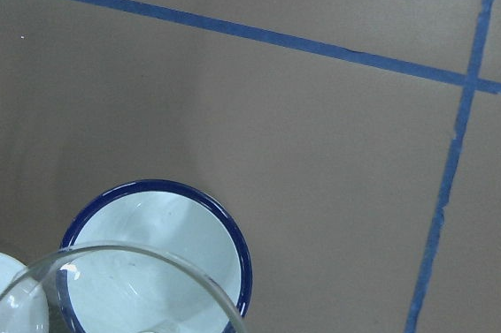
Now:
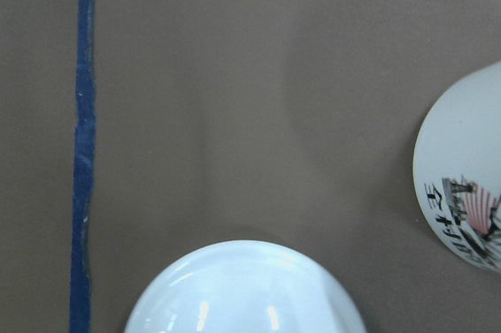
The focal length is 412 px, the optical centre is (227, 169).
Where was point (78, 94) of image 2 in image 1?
out of view
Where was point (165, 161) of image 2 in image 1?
out of view
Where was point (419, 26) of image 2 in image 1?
[139, 154]
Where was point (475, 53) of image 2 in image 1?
[169, 177]
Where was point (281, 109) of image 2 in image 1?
[49, 186]
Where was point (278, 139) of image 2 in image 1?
[43, 202]
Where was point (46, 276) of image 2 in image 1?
out of view
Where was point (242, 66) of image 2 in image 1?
[32, 156]
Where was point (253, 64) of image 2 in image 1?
[39, 156]
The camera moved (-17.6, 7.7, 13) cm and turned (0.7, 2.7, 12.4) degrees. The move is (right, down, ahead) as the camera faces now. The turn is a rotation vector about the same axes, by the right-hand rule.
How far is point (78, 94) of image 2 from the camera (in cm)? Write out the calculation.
In image 1: out of view, so can't triangulate
Depth ≈ 19.1 cm
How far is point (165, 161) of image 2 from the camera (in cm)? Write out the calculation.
In image 1: out of view, so can't triangulate
Depth ≈ 19.1 cm
